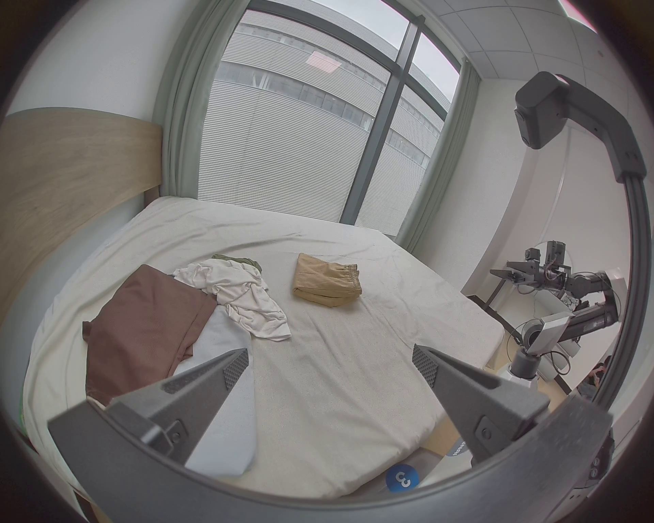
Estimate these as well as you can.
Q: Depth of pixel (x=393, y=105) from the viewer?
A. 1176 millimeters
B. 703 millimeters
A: A
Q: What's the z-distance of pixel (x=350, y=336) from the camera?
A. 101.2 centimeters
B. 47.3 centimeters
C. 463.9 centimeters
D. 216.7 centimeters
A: B
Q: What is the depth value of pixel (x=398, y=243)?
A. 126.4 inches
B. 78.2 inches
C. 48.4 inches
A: B
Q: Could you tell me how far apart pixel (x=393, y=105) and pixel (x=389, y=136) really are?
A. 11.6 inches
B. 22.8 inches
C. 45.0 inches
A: A
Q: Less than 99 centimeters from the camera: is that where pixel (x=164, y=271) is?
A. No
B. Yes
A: B
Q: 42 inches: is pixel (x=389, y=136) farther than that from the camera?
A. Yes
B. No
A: A
